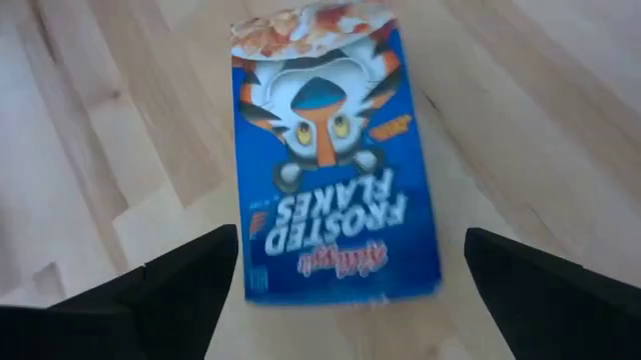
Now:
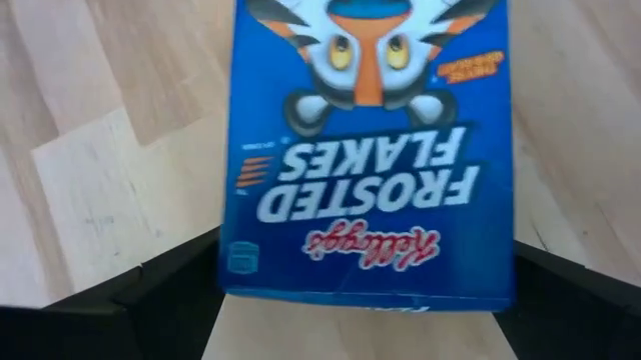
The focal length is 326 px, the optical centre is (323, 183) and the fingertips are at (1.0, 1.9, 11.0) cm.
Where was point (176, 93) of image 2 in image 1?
[205, 166]
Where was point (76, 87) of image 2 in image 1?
[137, 172]
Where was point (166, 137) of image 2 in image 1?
[201, 199]
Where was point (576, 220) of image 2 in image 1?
[512, 218]
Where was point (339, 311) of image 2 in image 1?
[337, 312]
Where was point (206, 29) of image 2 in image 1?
[220, 117]
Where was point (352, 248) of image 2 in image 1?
[330, 264]
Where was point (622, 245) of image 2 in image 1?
[551, 232]
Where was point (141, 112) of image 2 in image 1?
[182, 183]
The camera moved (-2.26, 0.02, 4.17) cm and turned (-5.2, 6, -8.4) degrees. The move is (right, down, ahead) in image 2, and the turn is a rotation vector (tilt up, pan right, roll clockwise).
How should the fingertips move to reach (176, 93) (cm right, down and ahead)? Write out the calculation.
In image 1: (205, 166)
Lens distortion: small
Corrected for the turn = (205, 166) rotated by (5.2, -6, 8.4) degrees = (169, 114)
Disparity in y = 114 - 93 = 21 px
Pixels from centre = 114 - 183 = -69 px
Depth = (focal length * move down - pixels from centre * move ahead) / disparity = (326 * 0.02 - (-69) * 4.17) / 21 = (6.52 - (-287.73)) / 21 = 294.25 / 21 = 14.0 cm
Right of the camera = (x - centre x) * depth / focal length = (176 - 323) * 14.0 / 326 = -6.3 cm
Down from the camera = (y - centre y) * depth / focal length = (93 - 183) * 14.0 / 326 = -3.9 cm
Offset = (right, down, depth) - fingertips = (-6.3, -3.9, 14.0) - (1.0, 1.9, 11.0) = (-7.3, -5.8, 3.0) cm
Would closing now pinch that exact spot? no
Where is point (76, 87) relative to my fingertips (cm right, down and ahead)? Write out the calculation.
In image 1: (137, 172)
Lens distortion: small, but the shift is too small to rely on once the turn is undone
Estimated depth ~ 13.8 cm
Right of the camera = (x - centre x) * depth / focal length = (76 - 323) * 13.8 / 326 = -10.5 cm
Down from the camera = (y - centre y) * depth / focal length = (87 - 183) * 13.8 / 326 = -4.1 cm
Offset = (right, down, depth) - fingertips = (-10.5, -4.1, 13.8) - (1.0, 1.9, 11.0) = (-11.5, -6.0, 2.8) cm
Would closing now pinch that exact spot? no
